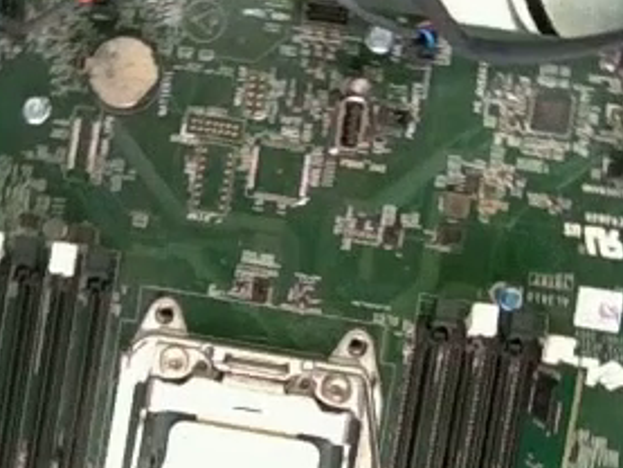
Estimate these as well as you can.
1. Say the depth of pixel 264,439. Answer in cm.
Pixel 264,439 sits about 25.1 cm away.
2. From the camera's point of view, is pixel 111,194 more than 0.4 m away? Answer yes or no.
no
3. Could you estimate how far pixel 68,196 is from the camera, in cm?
Close to 25.1 cm.
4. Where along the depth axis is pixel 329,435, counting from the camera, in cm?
The camera is 25.4 cm from pixel 329,435.
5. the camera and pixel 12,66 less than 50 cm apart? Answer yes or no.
yes
